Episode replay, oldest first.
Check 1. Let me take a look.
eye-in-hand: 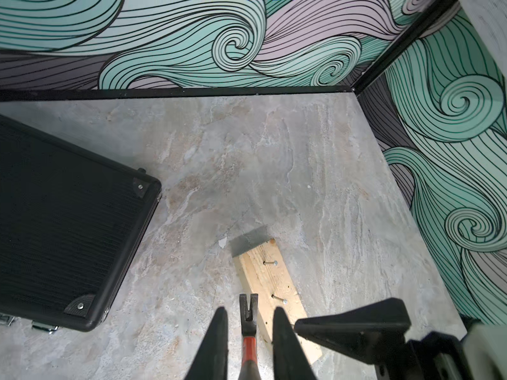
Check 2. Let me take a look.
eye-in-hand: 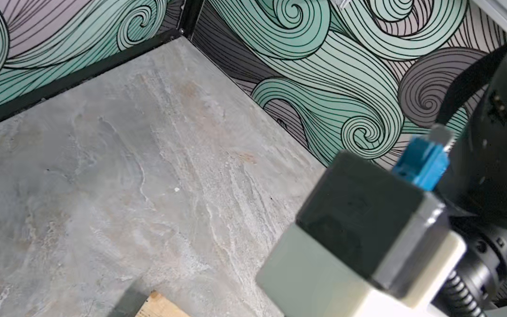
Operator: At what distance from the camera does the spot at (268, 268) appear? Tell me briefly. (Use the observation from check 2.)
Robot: Somewhere near 3.8 in.
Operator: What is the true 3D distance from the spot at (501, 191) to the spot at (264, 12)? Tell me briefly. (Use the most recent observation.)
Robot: Roughly 26.3 in.
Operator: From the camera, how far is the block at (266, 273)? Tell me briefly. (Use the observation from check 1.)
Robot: 14.7 in, roughly.
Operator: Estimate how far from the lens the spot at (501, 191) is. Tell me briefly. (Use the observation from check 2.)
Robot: That's 5.5 in.
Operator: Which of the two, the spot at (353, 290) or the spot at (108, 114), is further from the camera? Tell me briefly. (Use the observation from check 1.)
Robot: Farther: the spot at (353, 290)
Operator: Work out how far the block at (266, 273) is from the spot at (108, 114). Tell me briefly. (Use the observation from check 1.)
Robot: Just about 15.9 in.
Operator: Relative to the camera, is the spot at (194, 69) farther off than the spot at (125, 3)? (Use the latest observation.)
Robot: Yes
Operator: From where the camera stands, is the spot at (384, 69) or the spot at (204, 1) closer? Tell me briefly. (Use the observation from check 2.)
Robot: Looks like the spot at (384, 69).
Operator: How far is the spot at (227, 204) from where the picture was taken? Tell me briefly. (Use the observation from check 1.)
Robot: Somewhere near 16.9 in.
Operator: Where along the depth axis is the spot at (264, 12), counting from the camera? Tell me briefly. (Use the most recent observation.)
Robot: About 28.5 in from the camera.
